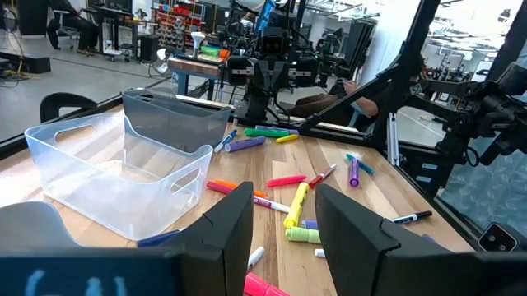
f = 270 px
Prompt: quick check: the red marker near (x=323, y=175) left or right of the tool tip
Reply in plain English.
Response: Right.

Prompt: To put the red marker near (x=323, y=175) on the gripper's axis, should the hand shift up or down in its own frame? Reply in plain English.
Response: Go down.

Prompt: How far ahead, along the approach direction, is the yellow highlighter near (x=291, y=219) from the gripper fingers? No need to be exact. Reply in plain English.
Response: Still 219mm.

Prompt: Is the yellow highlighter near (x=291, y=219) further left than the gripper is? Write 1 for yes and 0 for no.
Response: 0

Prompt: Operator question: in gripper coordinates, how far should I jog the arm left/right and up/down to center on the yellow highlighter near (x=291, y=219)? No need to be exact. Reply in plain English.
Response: Shift 26mm to the right and 160mm down.

